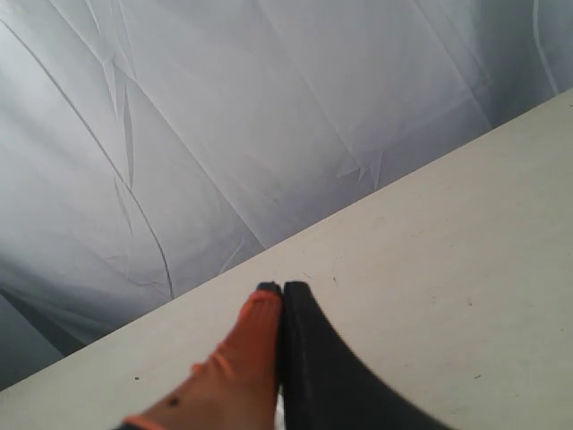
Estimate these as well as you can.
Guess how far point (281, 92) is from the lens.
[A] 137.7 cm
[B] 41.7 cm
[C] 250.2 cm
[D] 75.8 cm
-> D
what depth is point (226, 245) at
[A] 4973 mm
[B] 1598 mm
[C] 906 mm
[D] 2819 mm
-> C
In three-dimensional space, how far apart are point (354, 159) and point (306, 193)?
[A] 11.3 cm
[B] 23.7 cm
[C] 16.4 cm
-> A
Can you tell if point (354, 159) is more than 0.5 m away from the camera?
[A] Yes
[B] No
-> A
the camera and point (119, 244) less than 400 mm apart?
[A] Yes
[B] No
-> B
